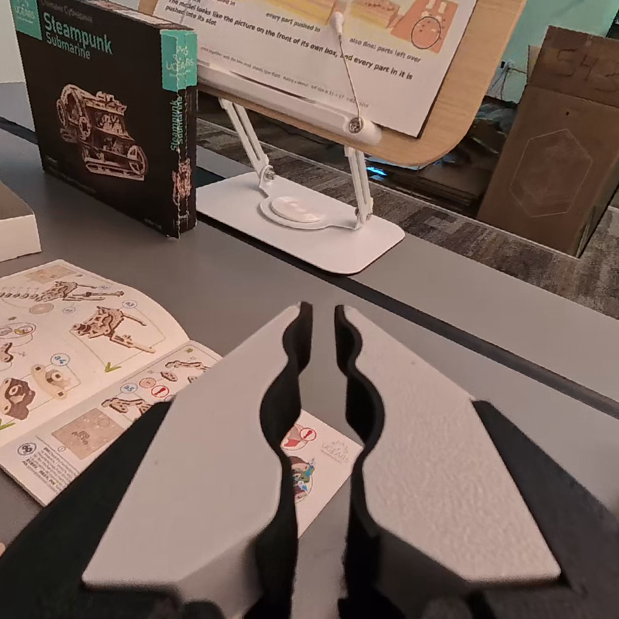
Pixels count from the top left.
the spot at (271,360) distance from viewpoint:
10.7 cm
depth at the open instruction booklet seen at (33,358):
29.5 cm
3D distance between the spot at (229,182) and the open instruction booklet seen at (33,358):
37.2 cm
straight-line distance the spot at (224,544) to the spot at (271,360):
4.7 cm
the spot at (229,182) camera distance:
61.2 cm
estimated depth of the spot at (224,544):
6.6 cm
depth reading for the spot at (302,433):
29.7 cm
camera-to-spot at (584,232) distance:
251.0 cm
